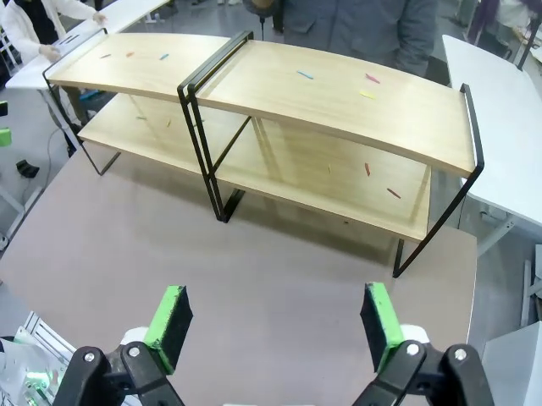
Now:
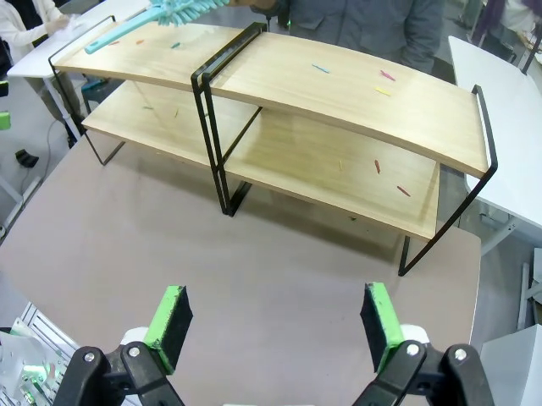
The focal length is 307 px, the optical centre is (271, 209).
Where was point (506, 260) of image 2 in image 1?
[508, 258]
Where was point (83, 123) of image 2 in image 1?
[79, 134]
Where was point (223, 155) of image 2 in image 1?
[213, 163]
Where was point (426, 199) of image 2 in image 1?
[417, 200]
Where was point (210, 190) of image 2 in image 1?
[204, 198]
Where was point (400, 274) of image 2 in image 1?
[394, 276]
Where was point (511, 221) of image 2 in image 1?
[509, 218]
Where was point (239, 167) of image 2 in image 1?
[230, 174]
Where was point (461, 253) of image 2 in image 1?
[456, 253]
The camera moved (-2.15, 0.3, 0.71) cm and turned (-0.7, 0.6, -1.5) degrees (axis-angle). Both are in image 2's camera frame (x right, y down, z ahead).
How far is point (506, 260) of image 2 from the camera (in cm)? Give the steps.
In image 1: (508, 258)
Lens distortion: too large to triangulate
Depth ≈ 137.4 cm
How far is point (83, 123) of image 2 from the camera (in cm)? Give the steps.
In image 1: (79, 134)
Lens distortion: too large to triangulate
Depth ≈ 63.7 cm
